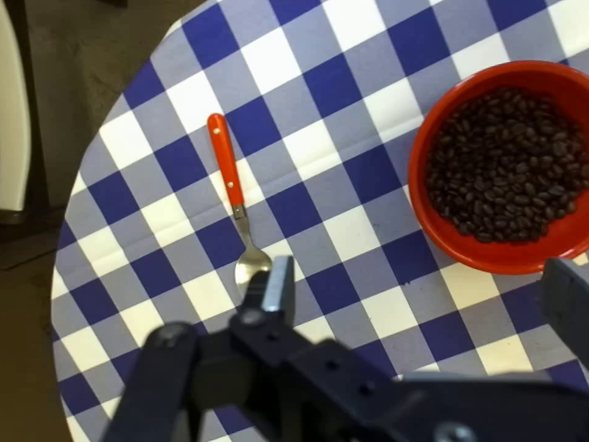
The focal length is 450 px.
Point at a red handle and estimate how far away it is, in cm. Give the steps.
Location: (217, 124)
Edges: (214, 113), (237, 204)
Span in pixels = √((237 - 214)² + (204 - 113)²) = 94 px
Actual span ≈ 8.7 cm
Depth = focal length × actual span / span in pixels = 450 × 8.7 / 94 = 41.6 cm
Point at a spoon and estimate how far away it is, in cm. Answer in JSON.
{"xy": [253, 263], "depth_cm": 44.7}
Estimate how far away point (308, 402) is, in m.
0.09
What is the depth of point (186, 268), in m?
0.46
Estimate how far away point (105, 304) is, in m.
0.48
